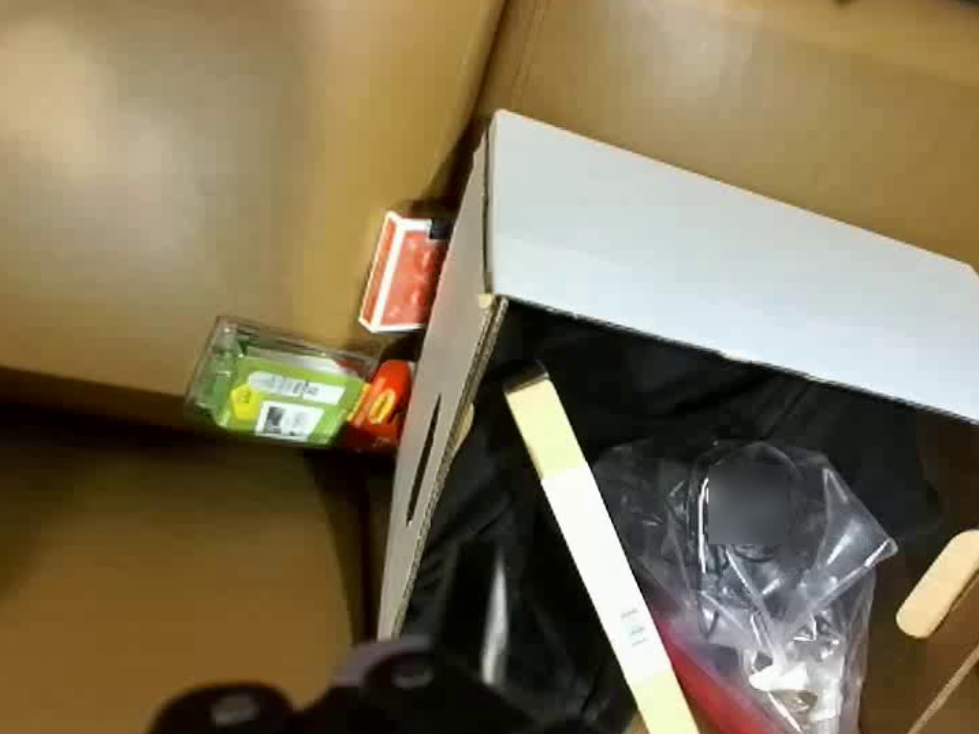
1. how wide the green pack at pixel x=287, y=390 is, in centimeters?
Just about 11.9 cm.
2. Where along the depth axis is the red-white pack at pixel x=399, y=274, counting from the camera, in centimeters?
Roughly 74.1 cm from the viewpoint.
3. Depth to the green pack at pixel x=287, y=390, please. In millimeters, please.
755 mm, roughly.
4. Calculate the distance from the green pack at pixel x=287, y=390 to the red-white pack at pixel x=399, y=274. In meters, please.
Just about 0.122 m.
